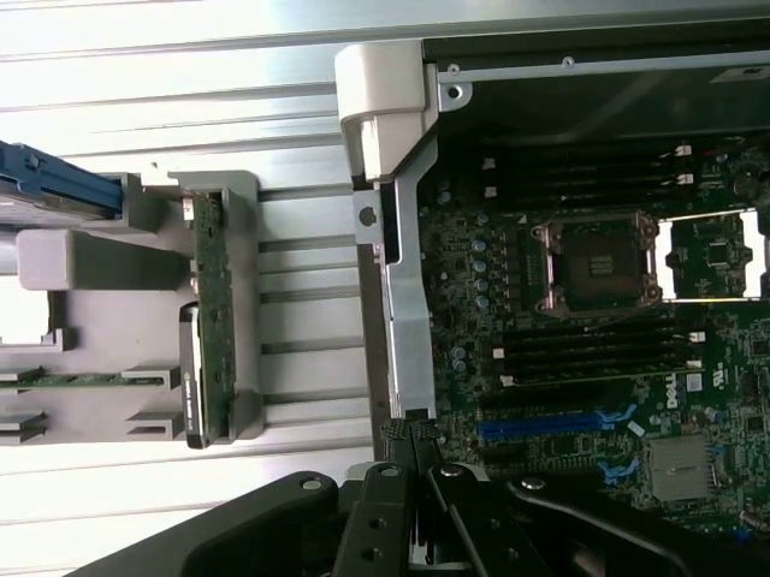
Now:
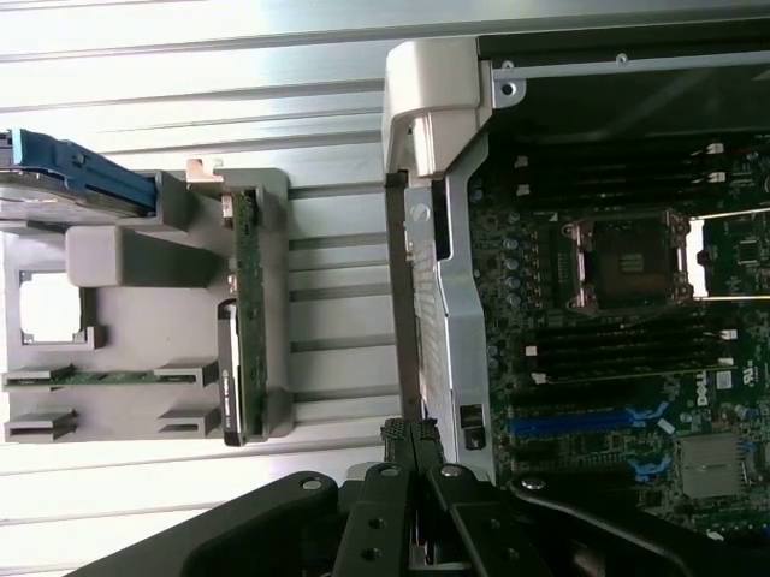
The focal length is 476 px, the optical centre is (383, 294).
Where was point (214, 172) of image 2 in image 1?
[169, 175]
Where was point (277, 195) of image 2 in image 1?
[246, 197]
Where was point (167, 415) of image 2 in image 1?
[136, 417]
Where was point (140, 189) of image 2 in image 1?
[104, 191]
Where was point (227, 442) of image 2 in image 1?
[190, 445]
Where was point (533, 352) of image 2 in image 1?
[500, 355]
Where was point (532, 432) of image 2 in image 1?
[501, 434]
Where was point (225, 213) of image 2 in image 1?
[186, 216]
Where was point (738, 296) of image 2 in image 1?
[707, 298]
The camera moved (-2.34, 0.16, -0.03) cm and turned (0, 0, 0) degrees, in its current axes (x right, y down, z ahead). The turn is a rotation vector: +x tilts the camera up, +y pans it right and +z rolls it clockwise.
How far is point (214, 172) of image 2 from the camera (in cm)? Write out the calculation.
Match in image 1: (169, 175)
Lens distortion: small
Without the rotation = (169, 175) rotated by (0, 0, 0) degrees = (169, 175)
Shift in x = 169 - 214 = -45 px
Pixels from centre = 169 - 383 = -214 px
Depth = (focal length · move right - pixels from centre · move ahead) / shift = (476 · (-2.34) - (-214) · (-0.03)) / (-45) = (-1113.84 - 6.42) / (-45) = -1120.26 / (-45) = 24.9 cm
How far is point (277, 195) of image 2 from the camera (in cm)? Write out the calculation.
Match in image 1: (246, 197)
Lens distortion: small
Without the rotation = (246, 197) rotated by (0, 0, 0) degrees = (246, 197)
Shift in x = 246 - 277 = -31 px
Pixels from centre = 246 - 383 = -137 px
Depth = (focal length · move right - pixels from centre · move ahead) / shift = (476 · (-2.34) - (-137) · (-0.03)) / (-31) = (-1113.84 - 4.11) / (-31) = -1117.95 / (-31) = 36.1 cm
